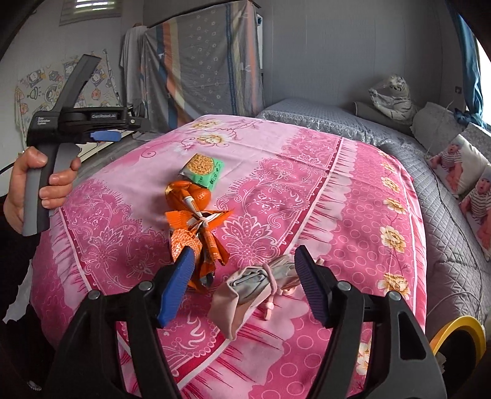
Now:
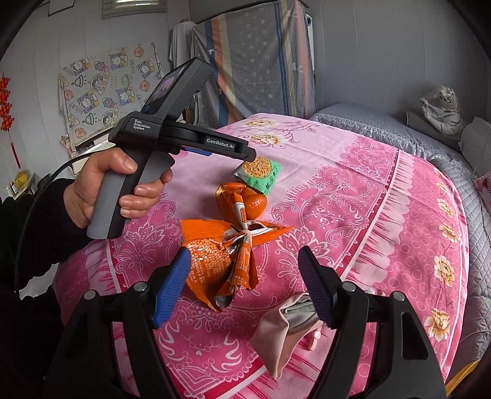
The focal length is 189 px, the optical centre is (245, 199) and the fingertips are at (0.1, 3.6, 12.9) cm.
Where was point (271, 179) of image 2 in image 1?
[214, 175]
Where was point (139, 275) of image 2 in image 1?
[106, 273]
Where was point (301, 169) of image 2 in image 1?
[243, 163]
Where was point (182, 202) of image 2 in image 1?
[137, 204]
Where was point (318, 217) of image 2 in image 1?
[260, 204]
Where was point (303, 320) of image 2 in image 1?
[250, 291]
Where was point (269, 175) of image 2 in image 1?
[213, 171]
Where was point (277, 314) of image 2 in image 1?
[226, 287]
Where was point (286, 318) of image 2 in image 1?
[235, 290]
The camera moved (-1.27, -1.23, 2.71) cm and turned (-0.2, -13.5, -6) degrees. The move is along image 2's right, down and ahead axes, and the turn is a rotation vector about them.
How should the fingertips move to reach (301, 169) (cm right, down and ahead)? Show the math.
Match in image 1: (243, 163)
Lens distortion: small
Without the rotation = (243, 163) rotated by (0.2, 13.5, 6) degrees = (292, 164)
Disparity in x = 292 - 301 = -9 px, too small to triangulate
Depth ≈ 33.2 cm
Right of the camera ≈ 10.3 cm
Down from the camera ≈ -5.5 cm
Offset = (right, down, depth) - fingertips = (10.3, -5.5, 33.2) - (0.1, 3.6, 12.9) = (10.2, -9.1, 20.3) cm
Between the fingers? no
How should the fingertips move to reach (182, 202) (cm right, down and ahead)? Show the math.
Match in image 1: (137, 204)
Lens distortion: too large to triangulate
Depth ≈ 28.5 cm
Right of the camera ≈ -9.8 cm
Down from the camera ≈ 0.4 cm
Offset = (right, down, depth) - fingertips = (-9.8, 0.4, 28.5) - (0.1, 3.6, 12.9) = (-9.9, -3.2, 15.6) cm
Between the fingers? no
